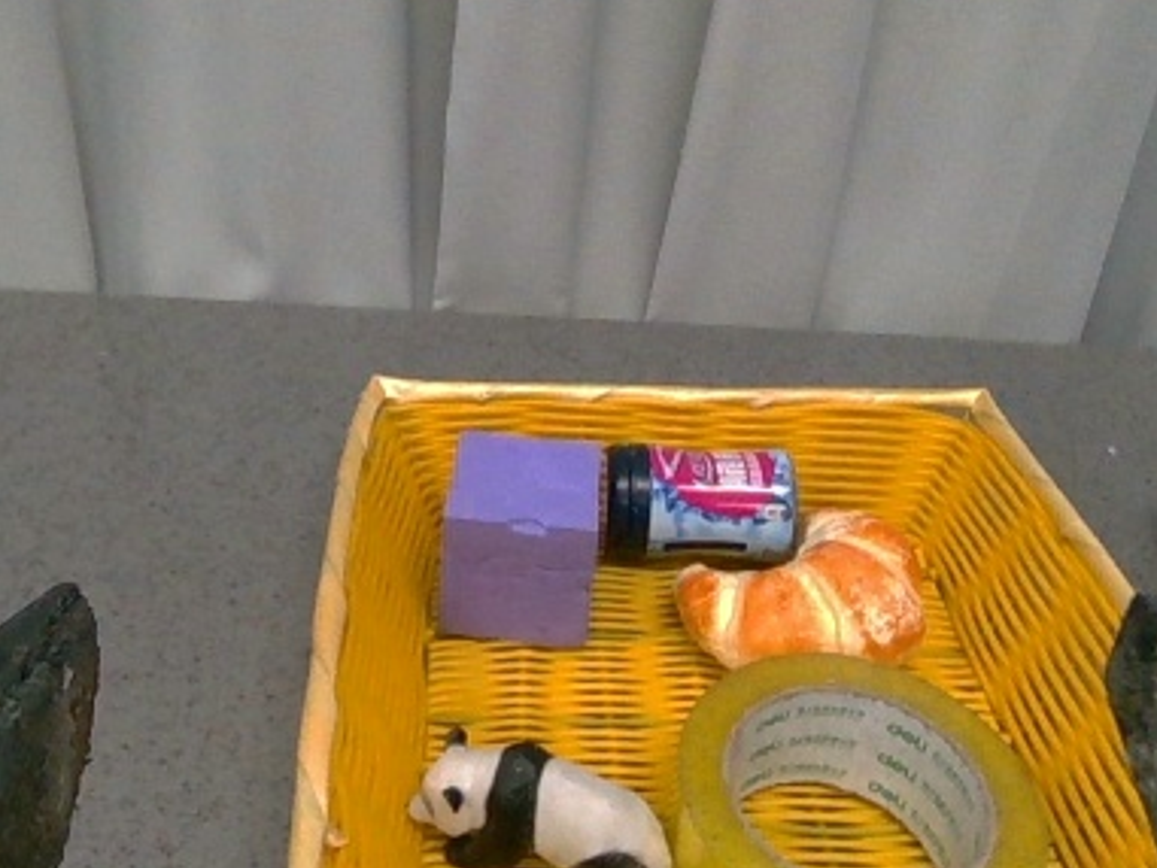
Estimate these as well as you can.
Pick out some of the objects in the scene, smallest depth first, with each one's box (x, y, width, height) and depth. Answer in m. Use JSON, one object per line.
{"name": "croissant", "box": [674, 510, 252, 158], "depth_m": 0.442}
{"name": "purple cube", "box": [440, 431, 164, 215], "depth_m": 0.446}

